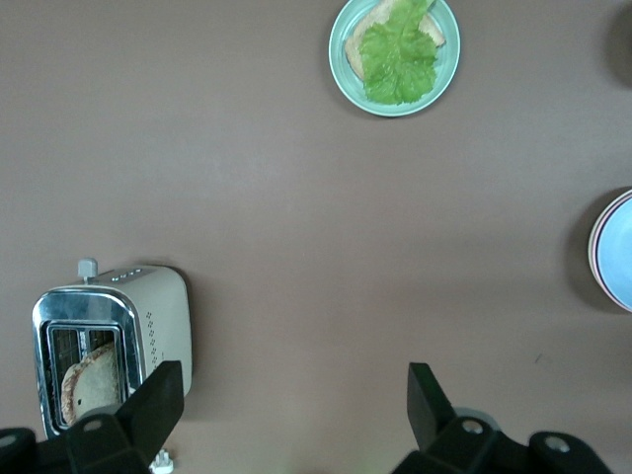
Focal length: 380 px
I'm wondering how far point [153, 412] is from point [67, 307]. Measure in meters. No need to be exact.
0.48
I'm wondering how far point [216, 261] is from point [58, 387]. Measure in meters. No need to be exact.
0.29
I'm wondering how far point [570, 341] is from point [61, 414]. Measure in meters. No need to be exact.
0.79
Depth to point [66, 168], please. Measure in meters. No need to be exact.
0.66
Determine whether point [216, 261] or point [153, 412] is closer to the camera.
point [153, 412]
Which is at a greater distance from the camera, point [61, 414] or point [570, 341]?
point [570, 341]
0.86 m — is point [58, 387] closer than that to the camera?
Yes
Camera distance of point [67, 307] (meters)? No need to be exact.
0.51
